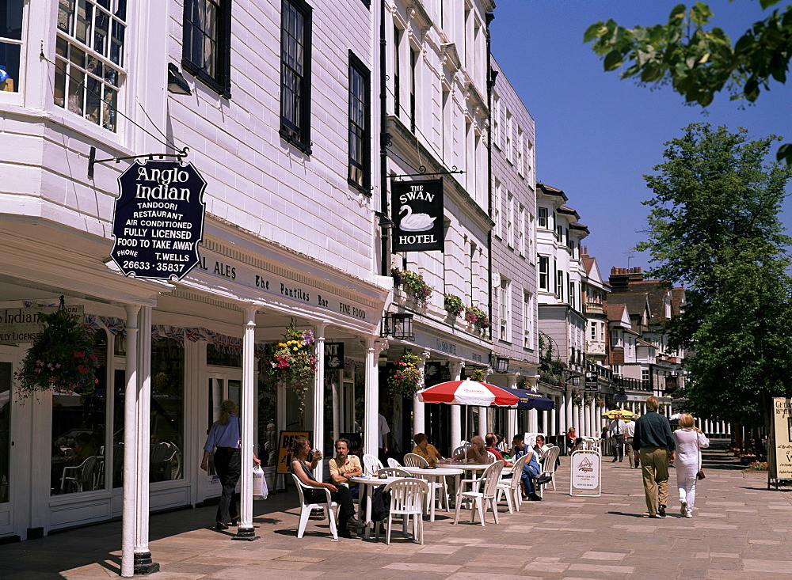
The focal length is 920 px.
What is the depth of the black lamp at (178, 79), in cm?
982.8
